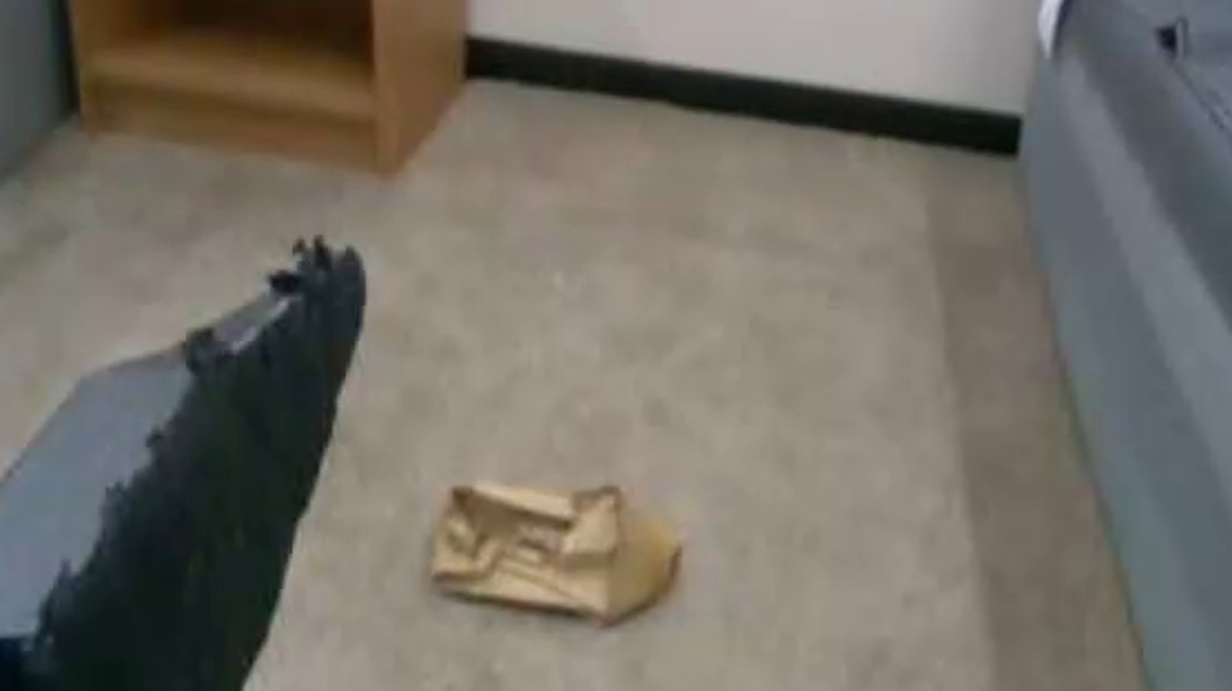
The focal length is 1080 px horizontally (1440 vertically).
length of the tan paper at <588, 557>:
0.181 m
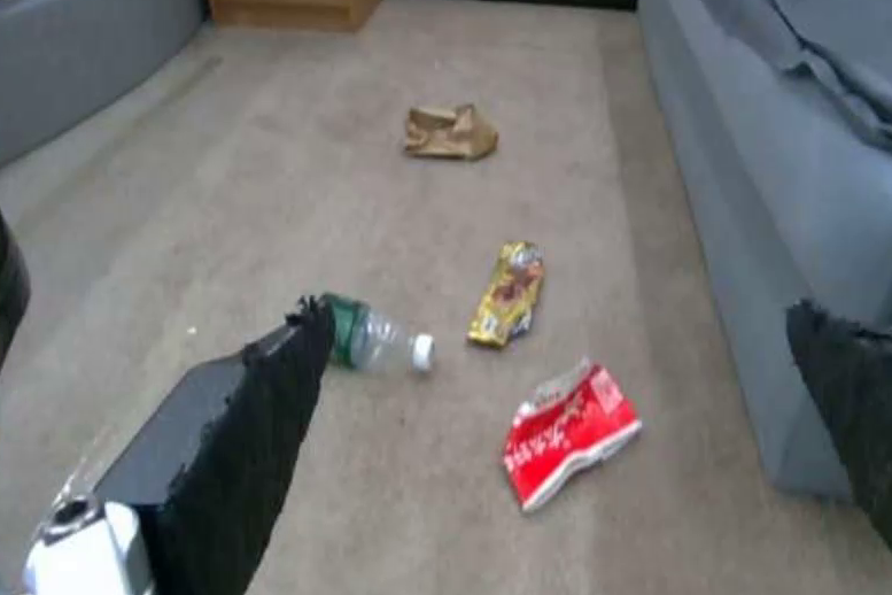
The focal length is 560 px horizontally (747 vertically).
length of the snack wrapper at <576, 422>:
0.155 m
